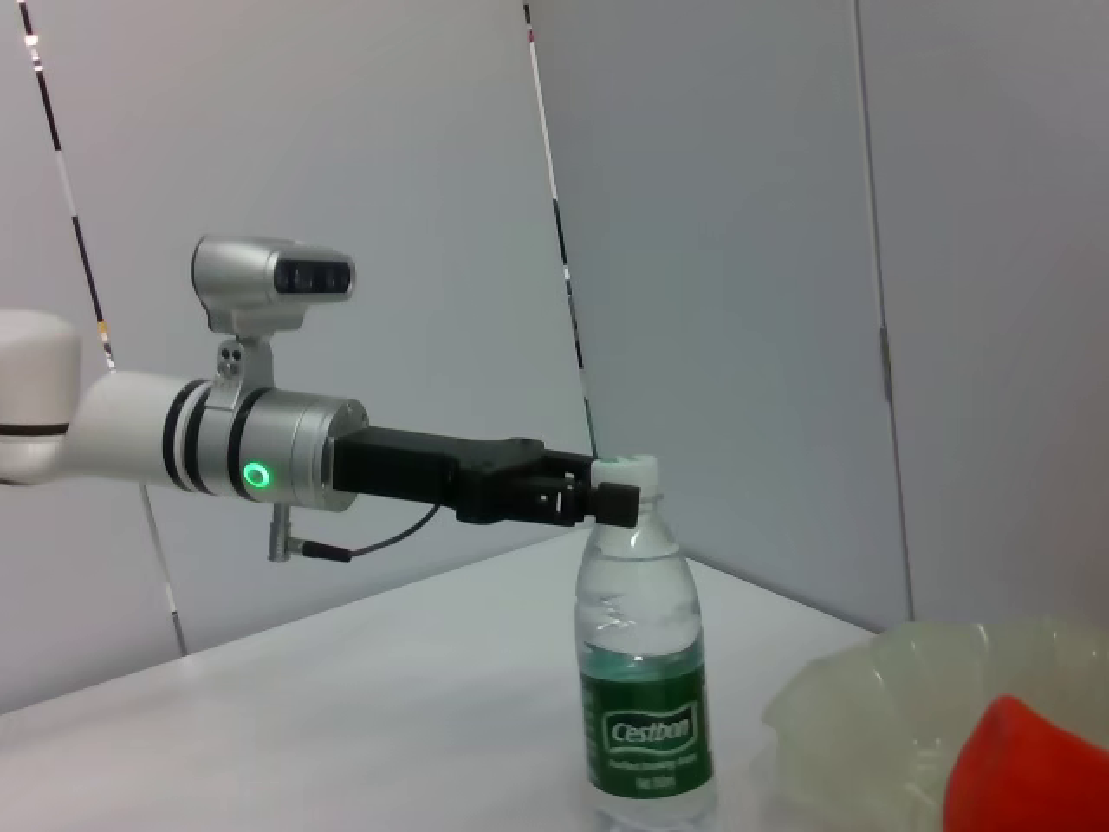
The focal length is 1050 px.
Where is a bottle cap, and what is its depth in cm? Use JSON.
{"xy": [636, 472], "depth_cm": 48.1}
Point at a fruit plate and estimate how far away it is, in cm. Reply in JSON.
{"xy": [872, 723], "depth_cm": 55.1}
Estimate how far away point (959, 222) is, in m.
0.578
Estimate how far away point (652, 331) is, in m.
0.884
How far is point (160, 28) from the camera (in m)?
0.818
